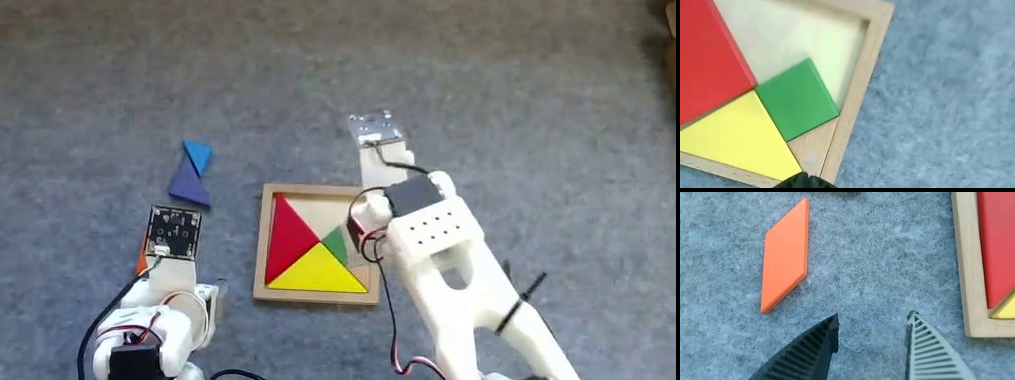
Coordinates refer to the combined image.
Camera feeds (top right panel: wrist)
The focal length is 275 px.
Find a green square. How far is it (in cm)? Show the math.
Pixel: (797, 98)
Edges: (781, 72), (812, 129)
Apparent span = √((812 - 781)² + (129 - 72)²) = 65 px
Real span ≈ 3.6 cm
Depth = focal length × real span / apparent span = 275 × 3.6 / 65 = 15.2 cm
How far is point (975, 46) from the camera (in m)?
0.150
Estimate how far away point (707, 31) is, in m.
0.145
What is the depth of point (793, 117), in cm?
15.6
